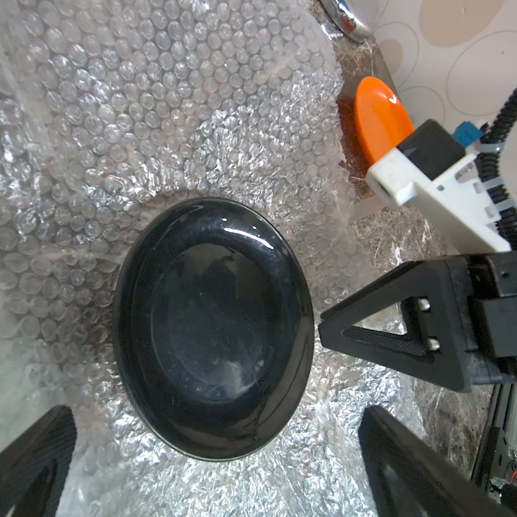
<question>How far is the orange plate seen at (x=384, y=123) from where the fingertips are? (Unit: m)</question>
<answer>0.429 m.</answer>
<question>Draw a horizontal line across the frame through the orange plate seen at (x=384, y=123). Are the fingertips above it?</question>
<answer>No.</answer>
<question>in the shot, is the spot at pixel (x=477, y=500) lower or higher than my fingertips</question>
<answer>Lower.</answer>
